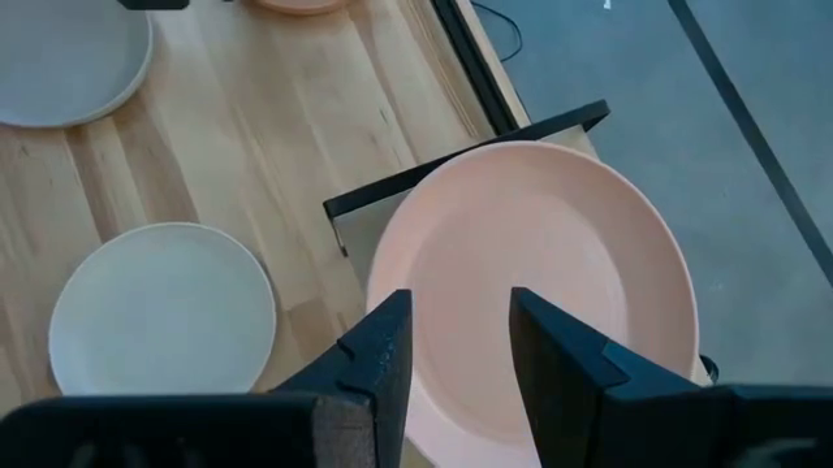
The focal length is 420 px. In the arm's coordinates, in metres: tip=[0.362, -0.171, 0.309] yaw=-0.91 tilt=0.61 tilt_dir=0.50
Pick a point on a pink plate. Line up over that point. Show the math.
Pink plate: at (525, 216)
Going straight down, the gripper lands at: (397, 330)
Offset right in the image: about 0.070 m
Offset up in the image: about 0.067 m
Image right, in the arm's axes = (cos(yaw), sin(yaw)) = (cos(-0.91), sin(-0.91)) = (0.614, -0.790)
Image up, in the arm's axes = (-sin(yaw), cos(yaw)) = (0.790, 0.614)
Move = offset right * image right + offset up * image up = 0.070 * (0.614, -0.790) + 0.067 * (0.790, 0.614) = (0.096, -0.014) m
New position = tip + move = (0.362, -0.171) + (0.096, -0.014) = (0.458, -0.185) m
Distance to move = sqrt(0.096^2 + (-0.014)^2) = 0.097 m
Already lined up (within 0.02 m)? 0.097 >= 0.02, so no
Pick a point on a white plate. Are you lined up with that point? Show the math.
White plate: at (163, 324)
Going straight down, the gripper lands at: (397, 330)
Offset right in the image: about -0.218 m
Offset up in the image: about 0.003 m
Image right, in the arm's axes = (cos(yaw), sin(yaw)) = (cos(-0.91), sin(-0.91)) = (0.614, -0.790)
Image up, in the arm's axes = (-sin(yaw), cos(yaw)) = (0.790, 0.614)
Move = offset right * image right + offset up * image up = -0.218 * (0.614, -0.790) + 0.003 * (0.790, 0.614) = (-0.131, 0.174) m
New position = tip + move = (0.362, -0.171) + (-0.131, 0.174) = (0.231, 0.003) m
Distance to move = sqrt((-0.131)^2 + 0.174^2) = 0.218 m
Lined up (within 0.02 m)? 0.218 >= 0.02, so no
